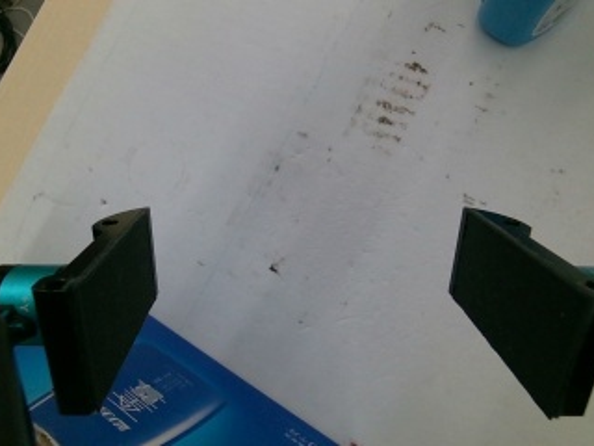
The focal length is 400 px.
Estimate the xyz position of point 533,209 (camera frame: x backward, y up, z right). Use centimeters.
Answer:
(-27.8, 0.9, 15.7)

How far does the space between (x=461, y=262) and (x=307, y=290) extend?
0.181 metres

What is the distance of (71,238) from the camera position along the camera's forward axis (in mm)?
321

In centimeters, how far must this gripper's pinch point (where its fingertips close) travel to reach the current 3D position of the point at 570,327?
6.1

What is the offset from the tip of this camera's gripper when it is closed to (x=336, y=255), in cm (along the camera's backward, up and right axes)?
(-17.8, -1.7, 2.6)

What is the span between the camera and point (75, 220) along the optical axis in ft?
1.059

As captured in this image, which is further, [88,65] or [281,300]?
[88,65]

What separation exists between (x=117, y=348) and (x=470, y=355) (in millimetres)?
250

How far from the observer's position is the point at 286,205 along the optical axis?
0.300 metres

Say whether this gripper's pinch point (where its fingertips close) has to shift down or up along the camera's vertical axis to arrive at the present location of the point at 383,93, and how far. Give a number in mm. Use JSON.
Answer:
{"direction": "up", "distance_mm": 101}

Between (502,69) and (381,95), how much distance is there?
3.29 inches

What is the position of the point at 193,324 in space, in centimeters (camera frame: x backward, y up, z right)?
(-29.9, -7.6, -7.8)

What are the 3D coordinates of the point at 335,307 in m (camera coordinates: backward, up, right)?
(-0.287, -0.060, 0.026)

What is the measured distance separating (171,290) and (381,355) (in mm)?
161

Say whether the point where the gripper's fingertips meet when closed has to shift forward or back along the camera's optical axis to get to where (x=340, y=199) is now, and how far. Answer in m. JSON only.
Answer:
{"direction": "forward", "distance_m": 0.183}

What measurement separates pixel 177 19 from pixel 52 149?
0.155 meters

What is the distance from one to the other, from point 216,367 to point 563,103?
0.300 m

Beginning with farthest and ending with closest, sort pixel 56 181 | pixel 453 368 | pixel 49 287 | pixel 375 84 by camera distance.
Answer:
pixel 56 181 > pixel 375 84 > pixel 453 368 > pixel 49 287

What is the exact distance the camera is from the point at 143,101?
32.7 centimetres

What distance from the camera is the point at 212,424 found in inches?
8.33

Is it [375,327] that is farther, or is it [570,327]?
[375,327]

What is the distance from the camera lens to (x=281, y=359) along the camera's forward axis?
0.287 meters

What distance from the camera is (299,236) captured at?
11.67 inches

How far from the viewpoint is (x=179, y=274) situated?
0.305m

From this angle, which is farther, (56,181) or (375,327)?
(56,181)

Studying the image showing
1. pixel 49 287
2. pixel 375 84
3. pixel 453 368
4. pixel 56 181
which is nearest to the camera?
pixel 49 287

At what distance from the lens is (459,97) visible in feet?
0.961
